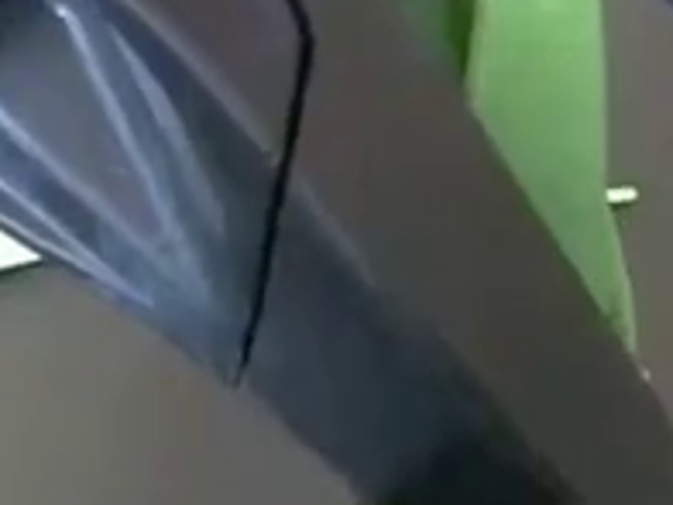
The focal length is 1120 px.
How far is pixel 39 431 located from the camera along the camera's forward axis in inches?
14.59

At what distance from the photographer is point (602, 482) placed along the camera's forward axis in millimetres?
55

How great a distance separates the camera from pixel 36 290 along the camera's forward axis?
0.41m

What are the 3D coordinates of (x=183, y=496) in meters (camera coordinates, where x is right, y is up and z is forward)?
(-0.046, -0.075, 0.349)

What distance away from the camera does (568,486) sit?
5.5 cm

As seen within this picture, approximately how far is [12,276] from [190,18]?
0.38 m

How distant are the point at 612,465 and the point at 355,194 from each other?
0.02 m

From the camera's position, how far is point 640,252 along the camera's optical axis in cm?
38.8

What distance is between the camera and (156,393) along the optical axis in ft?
1.23

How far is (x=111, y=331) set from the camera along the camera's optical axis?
39.3 cm

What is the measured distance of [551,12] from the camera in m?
0.09

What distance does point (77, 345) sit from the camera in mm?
391

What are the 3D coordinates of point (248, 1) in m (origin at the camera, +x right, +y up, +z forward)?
(-0.004, 0.012, 0.056)

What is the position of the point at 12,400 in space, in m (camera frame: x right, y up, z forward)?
(-0.107, -0.049, 0.380)
